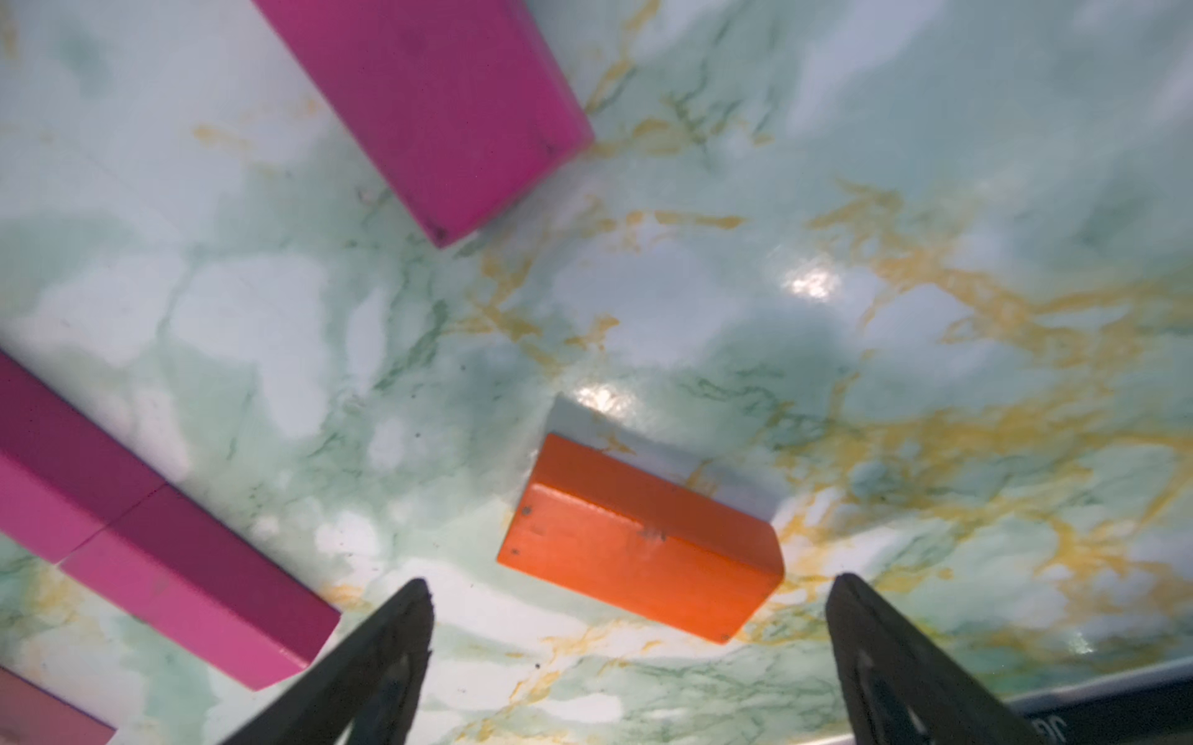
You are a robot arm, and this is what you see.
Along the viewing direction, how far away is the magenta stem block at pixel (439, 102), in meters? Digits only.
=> 0.057
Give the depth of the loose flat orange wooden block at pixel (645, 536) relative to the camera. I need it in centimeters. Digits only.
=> 9.0
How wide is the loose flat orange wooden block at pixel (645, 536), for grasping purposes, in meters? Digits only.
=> 0.031
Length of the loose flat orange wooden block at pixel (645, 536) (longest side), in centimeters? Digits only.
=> 6.0
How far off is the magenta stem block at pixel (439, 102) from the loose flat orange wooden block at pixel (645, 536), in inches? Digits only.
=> 3.2
